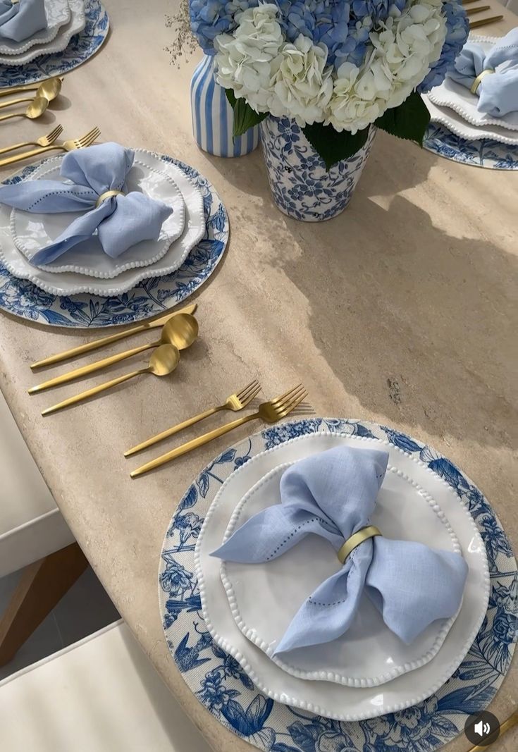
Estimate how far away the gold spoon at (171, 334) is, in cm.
84.6
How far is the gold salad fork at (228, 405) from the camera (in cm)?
79.2
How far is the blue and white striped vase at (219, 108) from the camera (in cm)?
102.0
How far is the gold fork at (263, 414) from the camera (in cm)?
78.7
